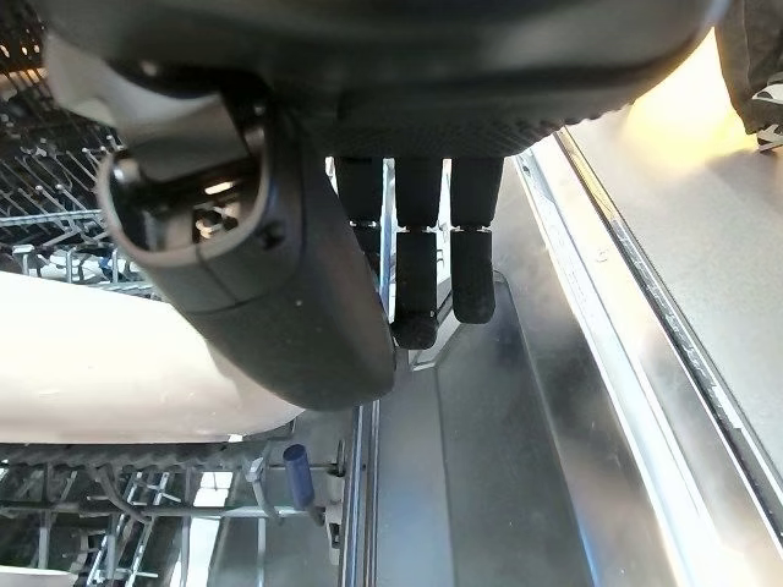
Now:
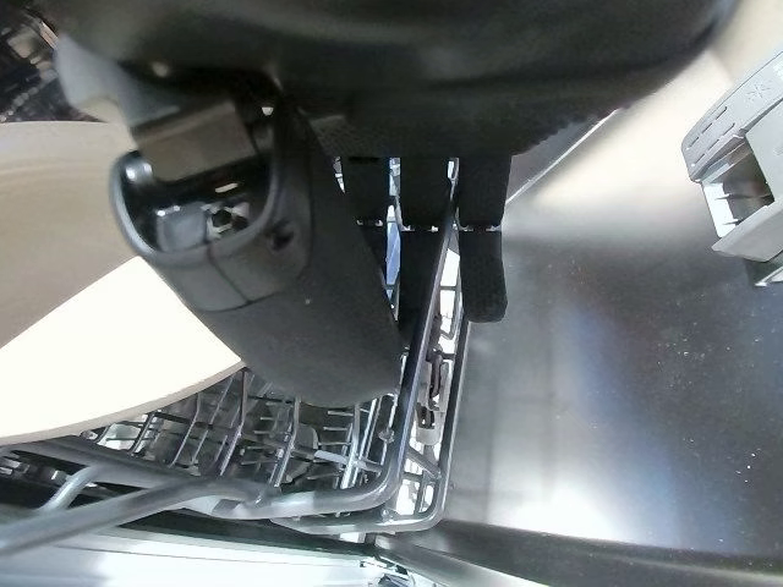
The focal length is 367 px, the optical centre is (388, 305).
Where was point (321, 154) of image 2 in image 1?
on the gripper
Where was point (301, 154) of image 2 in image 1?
on the gripper
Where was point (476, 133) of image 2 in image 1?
on the gripper
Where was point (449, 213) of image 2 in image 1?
moved
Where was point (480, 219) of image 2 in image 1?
moved
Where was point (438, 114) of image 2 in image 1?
on the gripper
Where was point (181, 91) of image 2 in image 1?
on the gripper
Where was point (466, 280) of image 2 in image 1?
moved
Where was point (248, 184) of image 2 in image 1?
on the gripper
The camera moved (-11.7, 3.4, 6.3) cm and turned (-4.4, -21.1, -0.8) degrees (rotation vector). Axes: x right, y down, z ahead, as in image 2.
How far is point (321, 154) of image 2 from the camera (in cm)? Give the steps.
Match in image 1: it moves with the camera, so can't triangulate
Depth ≈ 5.7 cm
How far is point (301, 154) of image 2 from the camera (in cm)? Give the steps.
Match in image 1: it moves with the camera, so can't triangulate
Depth ≈ 5.2 cm
